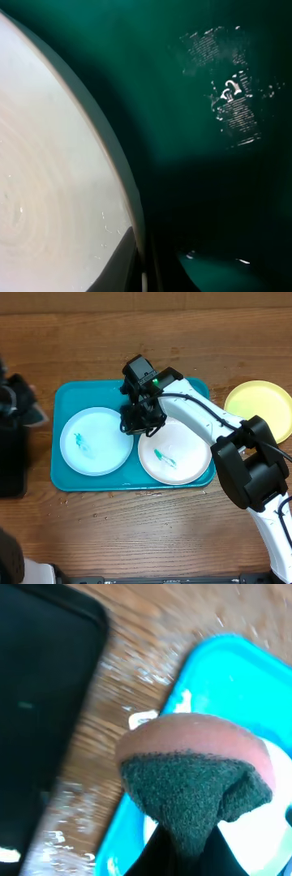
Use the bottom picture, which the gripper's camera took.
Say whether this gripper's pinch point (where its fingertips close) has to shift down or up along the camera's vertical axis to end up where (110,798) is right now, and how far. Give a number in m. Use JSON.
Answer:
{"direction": "down", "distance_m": 0.036}

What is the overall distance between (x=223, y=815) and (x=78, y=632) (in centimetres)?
22.5

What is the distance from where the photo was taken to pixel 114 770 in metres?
0.274

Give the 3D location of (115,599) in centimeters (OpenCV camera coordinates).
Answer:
(-2.8, -12.4, 25.7)

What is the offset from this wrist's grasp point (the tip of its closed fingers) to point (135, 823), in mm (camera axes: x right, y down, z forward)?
(-23, 64, 184)

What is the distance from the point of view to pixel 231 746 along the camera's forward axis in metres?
0.075

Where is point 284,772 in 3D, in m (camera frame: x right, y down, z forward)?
(0.164, 0.051, 0.291)

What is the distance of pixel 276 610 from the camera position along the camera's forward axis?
0.917 ft

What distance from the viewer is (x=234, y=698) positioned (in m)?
0.280

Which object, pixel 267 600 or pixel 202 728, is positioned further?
pixel 267 600

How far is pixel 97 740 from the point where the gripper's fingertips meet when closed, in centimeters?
18.6

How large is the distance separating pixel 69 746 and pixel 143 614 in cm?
14.7

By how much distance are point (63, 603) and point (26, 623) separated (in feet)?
0.120

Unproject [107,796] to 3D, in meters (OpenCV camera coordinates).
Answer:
(-0.038, 0.067, 0.275)

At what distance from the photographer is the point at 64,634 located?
25.2 cm

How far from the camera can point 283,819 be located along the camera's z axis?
0.300 metres

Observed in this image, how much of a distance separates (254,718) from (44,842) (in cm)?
25.3

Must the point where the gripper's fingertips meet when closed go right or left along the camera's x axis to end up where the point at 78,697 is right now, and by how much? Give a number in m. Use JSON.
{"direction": "left", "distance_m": 0.075}

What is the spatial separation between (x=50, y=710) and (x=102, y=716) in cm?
4.7

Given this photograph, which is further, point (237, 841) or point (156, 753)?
point (237, 841)

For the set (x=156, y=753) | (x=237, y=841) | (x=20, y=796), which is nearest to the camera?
(x=156, y=753)

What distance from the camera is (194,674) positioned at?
0.885ft

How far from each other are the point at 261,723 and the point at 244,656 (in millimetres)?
79

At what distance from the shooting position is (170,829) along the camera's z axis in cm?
7.2

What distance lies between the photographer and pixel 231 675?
10.88 inches

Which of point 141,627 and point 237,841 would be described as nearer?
point 141,627

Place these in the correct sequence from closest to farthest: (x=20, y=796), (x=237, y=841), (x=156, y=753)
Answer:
(x=156, y=753), (x=20, y=796), (x=237, y=841)
